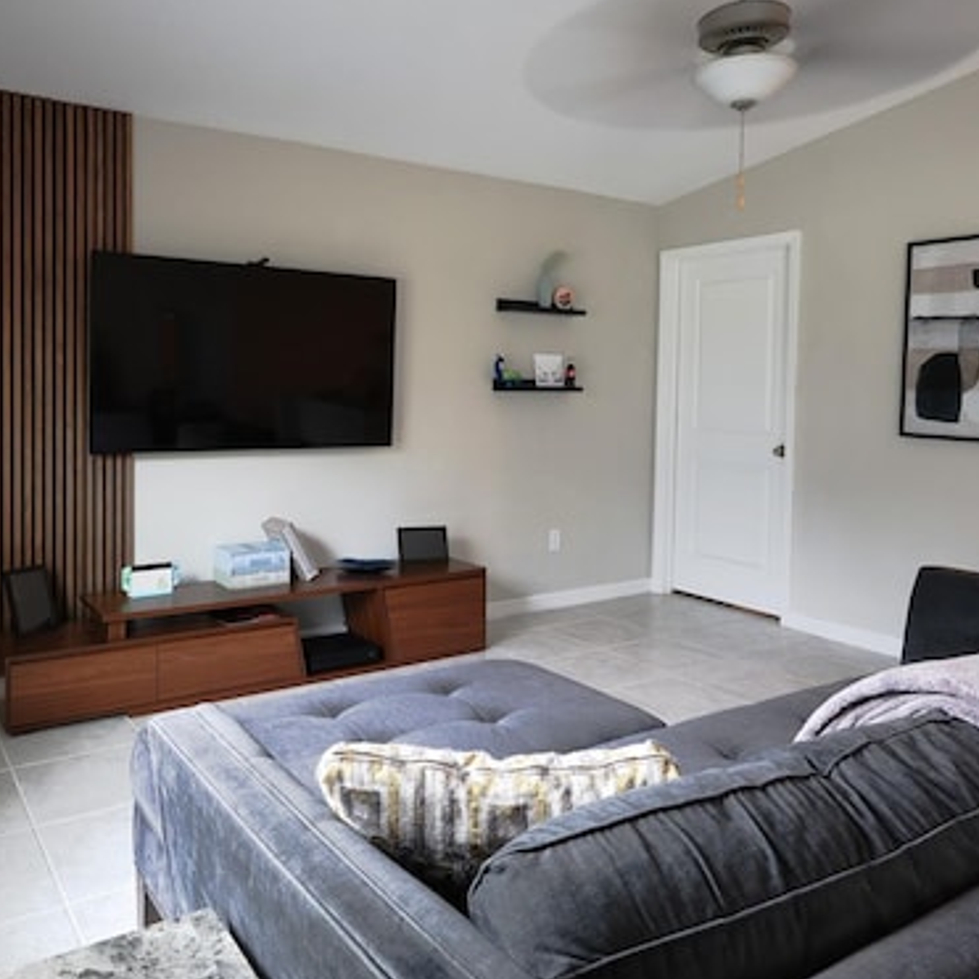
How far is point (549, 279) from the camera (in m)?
4.61
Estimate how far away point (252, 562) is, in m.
3.68
